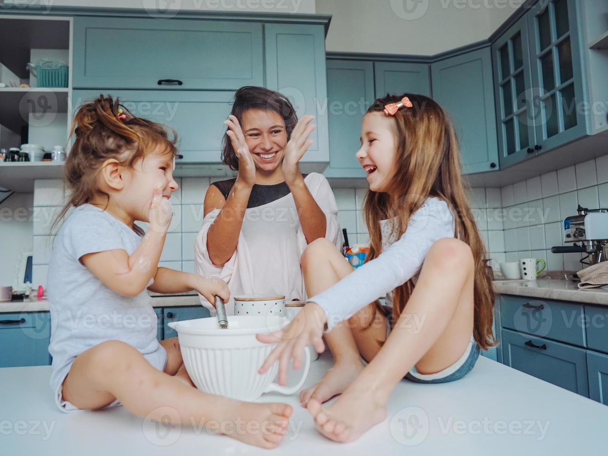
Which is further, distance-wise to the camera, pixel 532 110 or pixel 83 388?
pixel 532 110

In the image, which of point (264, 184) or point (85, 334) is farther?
point (264, 184)

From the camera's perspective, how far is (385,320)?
893 millimetres

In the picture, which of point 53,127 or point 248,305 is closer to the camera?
point 248,305

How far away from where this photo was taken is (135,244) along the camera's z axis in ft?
2.71

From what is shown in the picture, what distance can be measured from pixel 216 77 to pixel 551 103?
1.49 m

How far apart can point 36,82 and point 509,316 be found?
2396mm

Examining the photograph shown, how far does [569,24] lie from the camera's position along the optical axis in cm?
184

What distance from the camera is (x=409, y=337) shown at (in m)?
0.61

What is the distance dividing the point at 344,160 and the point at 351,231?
1.52 ft

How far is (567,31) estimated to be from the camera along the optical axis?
1.87m

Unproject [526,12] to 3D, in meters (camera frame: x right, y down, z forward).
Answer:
(1.02, -0.99, 2.14)

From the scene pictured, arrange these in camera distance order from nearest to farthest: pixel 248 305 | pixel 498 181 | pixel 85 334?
pixel 85 334 < pixel 248 305 < pixel 498 181

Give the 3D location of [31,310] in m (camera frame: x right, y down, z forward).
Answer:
(-1.08, 0.32, 1.83)

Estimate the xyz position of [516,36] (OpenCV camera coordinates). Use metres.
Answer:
(1.03, -0.93, 2.27)

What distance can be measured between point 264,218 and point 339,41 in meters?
1.89

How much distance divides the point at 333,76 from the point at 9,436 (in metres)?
2.33

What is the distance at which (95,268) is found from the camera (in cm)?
70

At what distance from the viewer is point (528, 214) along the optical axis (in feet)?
8.68

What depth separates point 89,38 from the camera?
211 cm

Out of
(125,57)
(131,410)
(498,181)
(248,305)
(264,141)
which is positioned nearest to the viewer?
(131,410)

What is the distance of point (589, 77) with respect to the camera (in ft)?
5.77

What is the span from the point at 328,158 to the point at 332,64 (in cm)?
66
